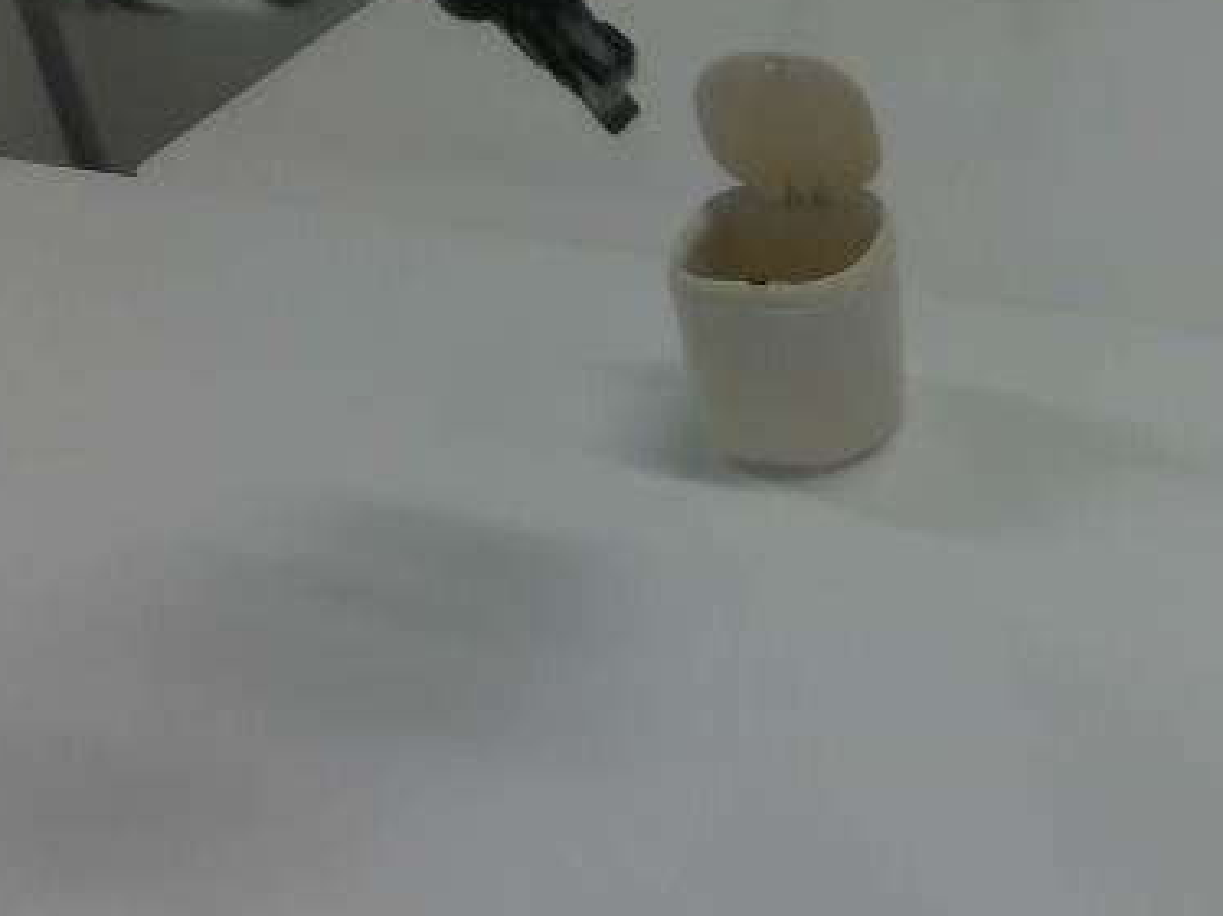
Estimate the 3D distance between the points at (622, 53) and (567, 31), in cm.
2.9
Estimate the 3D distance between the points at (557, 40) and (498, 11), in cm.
3.5
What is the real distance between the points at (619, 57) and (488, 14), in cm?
6.6
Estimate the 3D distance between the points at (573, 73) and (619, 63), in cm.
4.8
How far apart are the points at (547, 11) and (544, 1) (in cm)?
0.6
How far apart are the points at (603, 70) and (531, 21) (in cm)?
4.4
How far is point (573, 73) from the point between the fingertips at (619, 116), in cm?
6.2
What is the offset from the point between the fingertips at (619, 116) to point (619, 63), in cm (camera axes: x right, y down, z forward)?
0.6, -1.3, -9.7
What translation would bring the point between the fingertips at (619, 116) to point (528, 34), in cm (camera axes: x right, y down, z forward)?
-3.9, -2.8, -9.2
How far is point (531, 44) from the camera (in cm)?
97.4
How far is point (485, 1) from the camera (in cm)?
93.2
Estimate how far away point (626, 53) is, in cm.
95.9
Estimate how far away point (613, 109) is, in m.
1.04
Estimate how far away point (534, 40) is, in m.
0.97
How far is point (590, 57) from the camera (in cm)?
96.3
